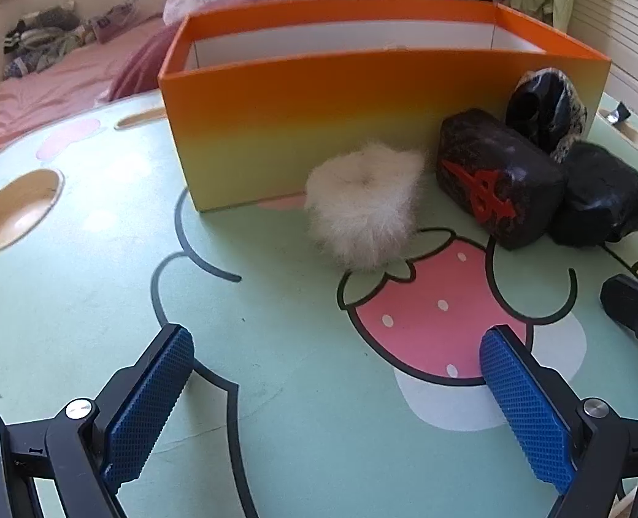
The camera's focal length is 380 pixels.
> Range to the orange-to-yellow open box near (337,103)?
14.1 centimeters
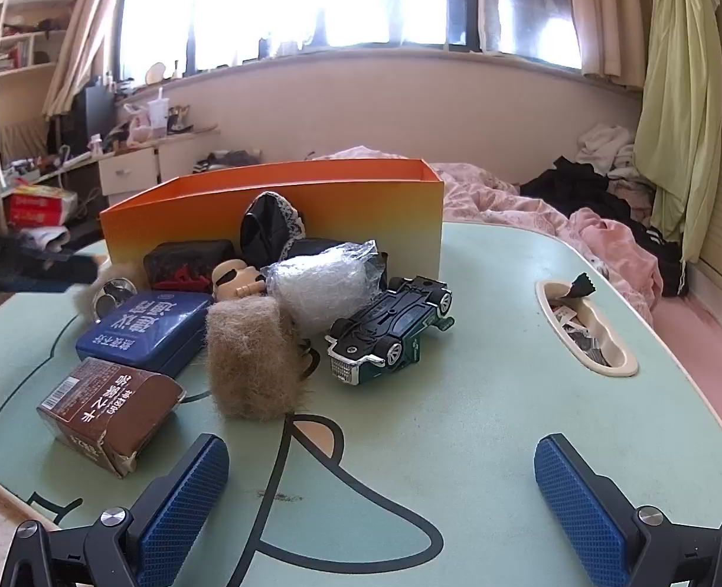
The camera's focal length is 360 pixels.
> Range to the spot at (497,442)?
11.8 centimeters
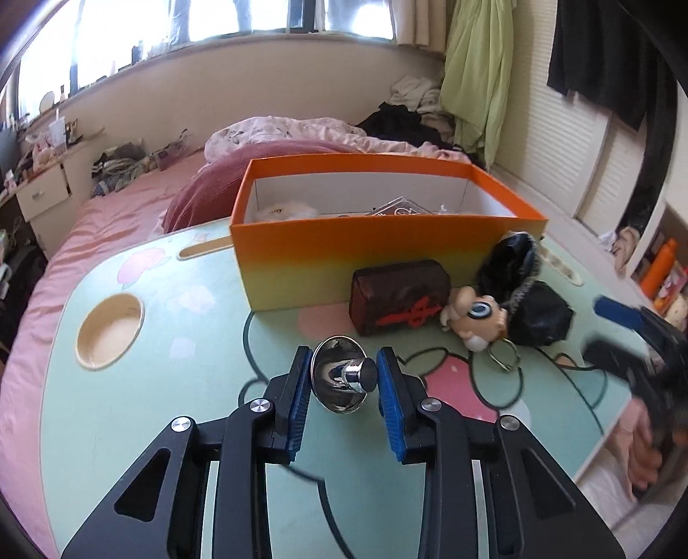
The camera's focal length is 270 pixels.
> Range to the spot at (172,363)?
13.7 centimeters
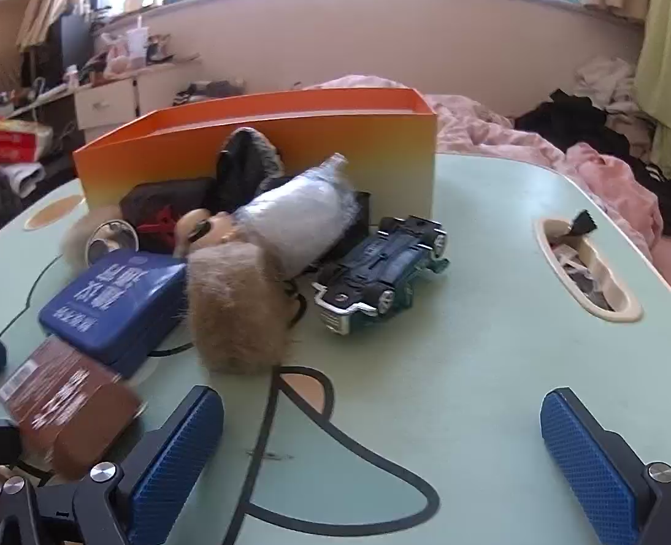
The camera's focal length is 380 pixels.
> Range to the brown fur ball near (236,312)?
12.1 centimeters
